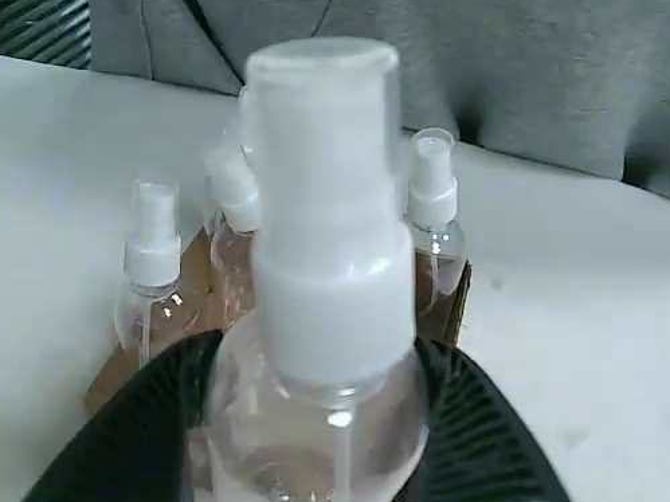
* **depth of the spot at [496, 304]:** 38.4cm
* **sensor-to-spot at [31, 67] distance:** 52.7cm
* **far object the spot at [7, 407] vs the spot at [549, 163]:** The spot at [549, 163]
